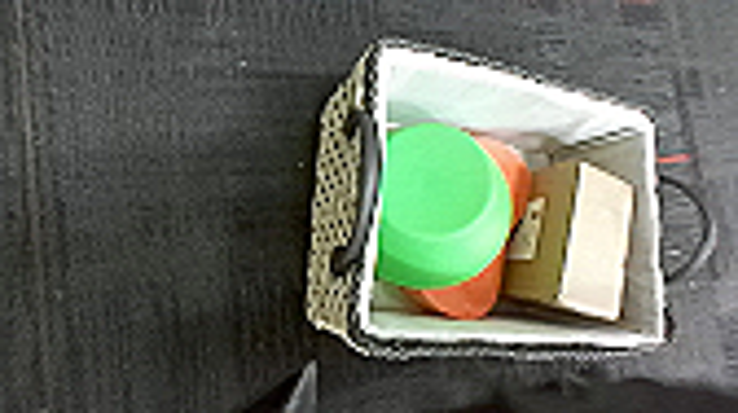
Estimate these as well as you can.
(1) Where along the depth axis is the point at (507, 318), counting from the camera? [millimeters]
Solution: 493 millimeters
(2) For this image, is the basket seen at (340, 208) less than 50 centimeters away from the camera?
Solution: yes
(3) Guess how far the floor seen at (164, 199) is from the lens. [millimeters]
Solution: 434 millimeters
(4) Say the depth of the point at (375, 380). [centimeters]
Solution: 50 centimeters
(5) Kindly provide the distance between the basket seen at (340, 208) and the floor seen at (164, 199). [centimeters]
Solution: 20 centimeters
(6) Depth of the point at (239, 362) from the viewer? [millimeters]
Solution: 444 millimeters
